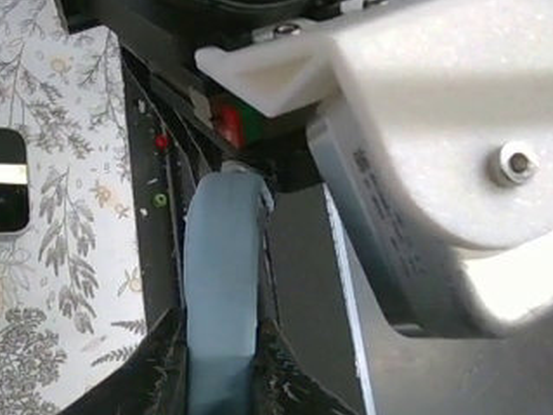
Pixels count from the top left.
Need the closer of the point at column 158, row 278 and the point at column 335, row 221 to the camera. the point at column 158, row 278
How far is the point at column 392, row 59 from where the picture was taken, in inches? ~3.3 in
Answer this for the image: the point at column 340, row 106 closer to the camera than the point at column 23, row 2? Yes or no? yes
How far away does the point at column 460, row 396 sit from the point where this was shot, in inches? ~20.5 in
Find the distance between the point at column 370, row 25 and the camera. [inches] ~3.3 in
Estimate how far the point at column 340, row 106 lies from the point at column 392, row 59 in the physical scene. [inches] ~0.4 in
Based on this photo, what's the distance between the point at column 158, row 278 and the point at column 335, row 221, in inches? ~5.9 in
